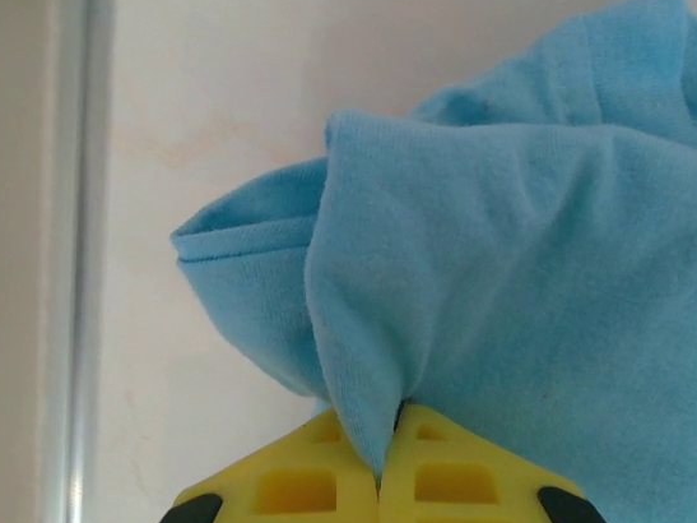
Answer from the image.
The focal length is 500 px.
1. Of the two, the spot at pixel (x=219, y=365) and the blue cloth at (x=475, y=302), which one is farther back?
spot at pixel (x=219, y=365)
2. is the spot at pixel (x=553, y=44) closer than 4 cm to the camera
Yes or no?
No
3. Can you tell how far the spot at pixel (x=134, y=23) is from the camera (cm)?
14.1
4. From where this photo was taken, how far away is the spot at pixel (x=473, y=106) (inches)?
3.7
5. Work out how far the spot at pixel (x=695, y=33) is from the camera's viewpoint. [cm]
8.5
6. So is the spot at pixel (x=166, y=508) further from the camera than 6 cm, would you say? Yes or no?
Yes
